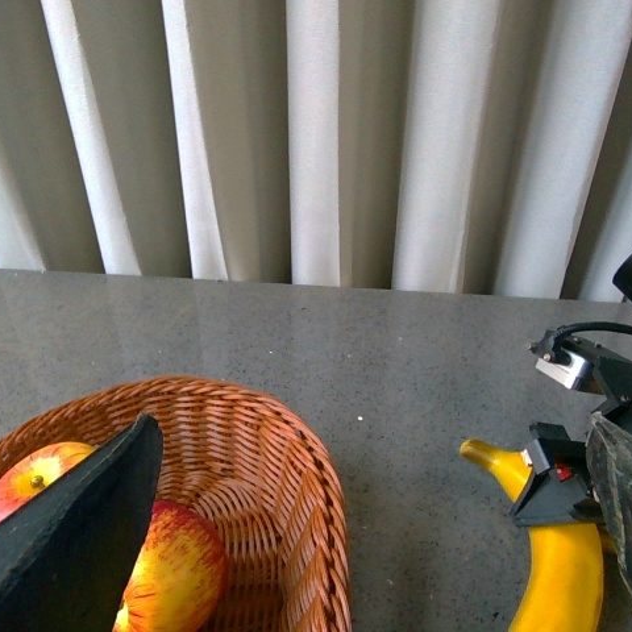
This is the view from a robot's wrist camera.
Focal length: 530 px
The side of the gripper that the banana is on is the right.
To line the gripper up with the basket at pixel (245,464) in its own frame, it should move 0.06 meters to the left and 0.21 meters down.
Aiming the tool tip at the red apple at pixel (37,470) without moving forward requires 0.18 meters to the left and 0.16 meters down.
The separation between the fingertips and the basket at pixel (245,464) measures 0.30 meters.
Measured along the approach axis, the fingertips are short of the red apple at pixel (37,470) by 0.15 meters.
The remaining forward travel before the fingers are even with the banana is 0.10 meters.
